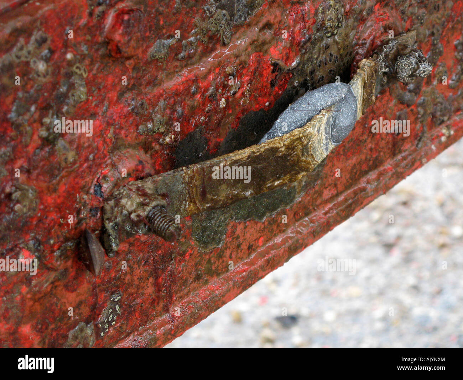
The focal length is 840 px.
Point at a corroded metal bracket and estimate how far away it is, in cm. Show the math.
Pixel: (231, 171)
Edge pixels: (105, 230), (374, 99)
Size in the image = sqrt((374 - 105)**2 + (230 - 99)**2) = 299 px
Real size ~ 22.0 cm
Distance from the camera = focal length * real size / size in the image = 840 * 22.0 / 299 = 61.8 cm
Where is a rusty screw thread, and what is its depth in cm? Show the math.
Pixel: (163, 224)
Edge pixels: (151, 209), (176, 239)
Size in the image = sqrt((176 - 151)**2 + (239 - 209)**2) = 39 px
Real size ~ 2.7 cm
Distance from the camera = focal length * real size / size in the image = 840 * 2.7 / 39 = 58.2 cm
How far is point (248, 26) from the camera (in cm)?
64.3
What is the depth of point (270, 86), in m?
0.683
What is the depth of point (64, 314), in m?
0.596
